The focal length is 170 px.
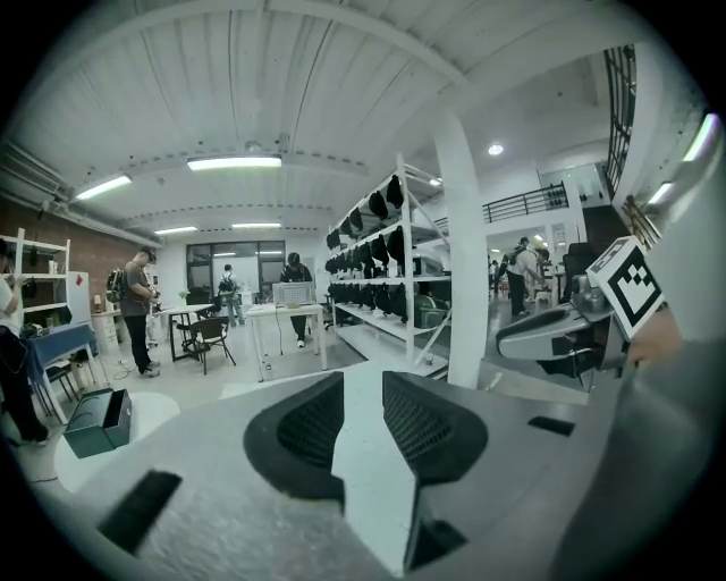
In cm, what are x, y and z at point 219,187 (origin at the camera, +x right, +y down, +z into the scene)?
(-273.5, -193.8, 239.9)

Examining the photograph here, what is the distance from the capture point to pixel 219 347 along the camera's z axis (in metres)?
2.351

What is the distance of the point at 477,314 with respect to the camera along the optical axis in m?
1.247

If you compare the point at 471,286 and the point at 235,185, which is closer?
the point at 471,286

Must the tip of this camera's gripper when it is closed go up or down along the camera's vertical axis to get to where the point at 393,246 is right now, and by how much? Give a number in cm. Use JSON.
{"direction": "up", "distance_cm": 36.1}

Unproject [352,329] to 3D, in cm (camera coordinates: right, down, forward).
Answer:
(-18.8, 71.0, 293.6)

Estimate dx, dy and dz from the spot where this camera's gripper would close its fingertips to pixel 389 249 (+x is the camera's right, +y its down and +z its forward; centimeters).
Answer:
(18.7, -34.8, 111.5)

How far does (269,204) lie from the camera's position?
3565mm

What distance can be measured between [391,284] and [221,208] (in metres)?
4.417

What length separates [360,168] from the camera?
2452 mm

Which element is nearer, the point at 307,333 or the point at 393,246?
the point at 393,246

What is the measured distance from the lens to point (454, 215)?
1260 mm

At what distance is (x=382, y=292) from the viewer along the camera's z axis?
4.573 feet

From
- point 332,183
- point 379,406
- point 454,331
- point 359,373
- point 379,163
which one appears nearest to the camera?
point 379,406

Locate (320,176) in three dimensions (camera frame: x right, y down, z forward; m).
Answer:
(-0.767, -2.039, 2.714)

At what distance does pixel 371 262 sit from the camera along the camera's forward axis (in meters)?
1.651

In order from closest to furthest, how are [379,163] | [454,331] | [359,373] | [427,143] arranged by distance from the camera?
[359,373]
[454,331]
[427,143]
[379,163]

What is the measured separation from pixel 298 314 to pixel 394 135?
2.562 meters

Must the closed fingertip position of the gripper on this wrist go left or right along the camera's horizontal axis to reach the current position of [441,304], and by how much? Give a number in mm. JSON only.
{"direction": "right", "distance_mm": 666}

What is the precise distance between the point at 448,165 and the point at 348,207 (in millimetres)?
3323

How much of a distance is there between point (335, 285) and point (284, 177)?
218.5 cm

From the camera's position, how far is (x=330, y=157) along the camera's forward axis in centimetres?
221.5

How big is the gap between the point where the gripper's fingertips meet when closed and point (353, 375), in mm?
616

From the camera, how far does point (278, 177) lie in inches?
100.81

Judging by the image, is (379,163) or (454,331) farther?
(379,163)

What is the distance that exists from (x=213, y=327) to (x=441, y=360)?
2.653m

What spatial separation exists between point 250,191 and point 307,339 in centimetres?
317.5
